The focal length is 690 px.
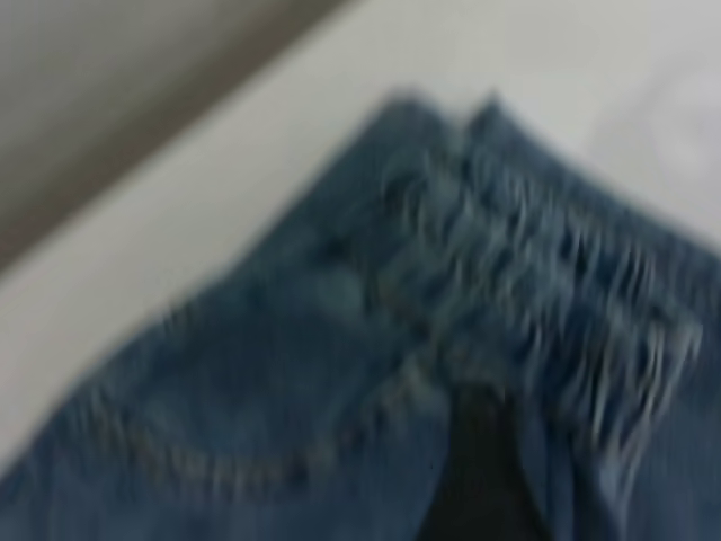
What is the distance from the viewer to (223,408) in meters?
0.257

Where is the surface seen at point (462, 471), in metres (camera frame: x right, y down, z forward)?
(0.013, 0.027, 0.096)

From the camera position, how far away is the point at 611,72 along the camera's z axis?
322 millimetres

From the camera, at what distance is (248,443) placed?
0.255 m

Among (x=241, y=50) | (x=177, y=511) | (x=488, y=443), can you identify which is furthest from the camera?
(x=241, y=50)

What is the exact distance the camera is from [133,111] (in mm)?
299

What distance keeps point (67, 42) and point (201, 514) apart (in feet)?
0.674

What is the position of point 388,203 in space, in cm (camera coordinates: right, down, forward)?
(0.8, -3.2, 28.8)

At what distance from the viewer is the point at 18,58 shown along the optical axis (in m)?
0.293

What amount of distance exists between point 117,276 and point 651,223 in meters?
0.227

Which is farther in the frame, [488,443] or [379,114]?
[379,114]

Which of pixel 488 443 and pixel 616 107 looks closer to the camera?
pixel 488 443

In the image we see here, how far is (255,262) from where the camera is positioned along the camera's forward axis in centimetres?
27.5

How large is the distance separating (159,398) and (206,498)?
0.132 ft

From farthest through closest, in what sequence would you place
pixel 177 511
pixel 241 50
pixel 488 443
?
pixel 241 50, pixel 177 511, pixel 488 443

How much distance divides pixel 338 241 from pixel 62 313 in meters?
0.109

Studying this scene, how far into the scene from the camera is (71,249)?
0.884 ft

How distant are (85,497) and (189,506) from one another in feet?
0.120

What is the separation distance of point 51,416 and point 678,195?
275 mm

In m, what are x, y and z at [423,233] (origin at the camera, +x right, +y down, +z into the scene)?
(0.023, -0.019, 0.286)

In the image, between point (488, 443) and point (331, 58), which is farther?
point (331, 58)

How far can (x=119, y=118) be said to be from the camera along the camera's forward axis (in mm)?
297

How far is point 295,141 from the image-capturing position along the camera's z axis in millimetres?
292
